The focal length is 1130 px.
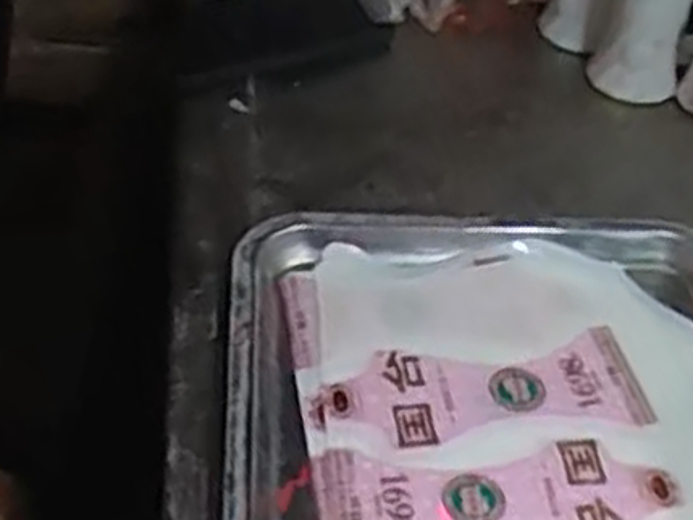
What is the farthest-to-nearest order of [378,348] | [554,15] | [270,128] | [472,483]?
[554,15] → [270,128] → [378,348] → [472,483]

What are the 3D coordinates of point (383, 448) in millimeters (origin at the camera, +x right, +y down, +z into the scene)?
(16, 82, 492)

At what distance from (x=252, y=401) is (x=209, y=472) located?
0.038 metres

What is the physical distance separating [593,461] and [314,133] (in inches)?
10.53

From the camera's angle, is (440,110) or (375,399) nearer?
(375,399)

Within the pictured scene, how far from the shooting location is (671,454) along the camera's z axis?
495 mm

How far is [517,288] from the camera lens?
56.7 centimetres

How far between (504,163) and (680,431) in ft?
0.645

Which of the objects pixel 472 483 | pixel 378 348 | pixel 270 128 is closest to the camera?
pixel 472 483

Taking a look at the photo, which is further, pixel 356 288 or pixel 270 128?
pixel 270 128

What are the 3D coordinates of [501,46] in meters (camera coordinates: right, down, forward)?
(0.102, -0.141, 0.738)

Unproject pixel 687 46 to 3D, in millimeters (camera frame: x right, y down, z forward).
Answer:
(228, -144, 740)

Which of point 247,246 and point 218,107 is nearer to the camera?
point 247,246

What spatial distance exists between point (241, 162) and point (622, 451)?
26.0 centimetres

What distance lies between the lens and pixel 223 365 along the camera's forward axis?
50.4 centimetres

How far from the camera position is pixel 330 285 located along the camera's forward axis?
0.564 metres

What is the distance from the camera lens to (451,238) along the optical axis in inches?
23.20

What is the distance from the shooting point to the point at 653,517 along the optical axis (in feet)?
1.547

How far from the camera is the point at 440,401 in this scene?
1.684ft

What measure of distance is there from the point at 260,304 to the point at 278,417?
0.067 m

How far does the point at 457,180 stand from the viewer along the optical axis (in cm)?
62.6

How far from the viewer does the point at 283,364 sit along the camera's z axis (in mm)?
521

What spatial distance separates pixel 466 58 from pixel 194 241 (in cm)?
24.7
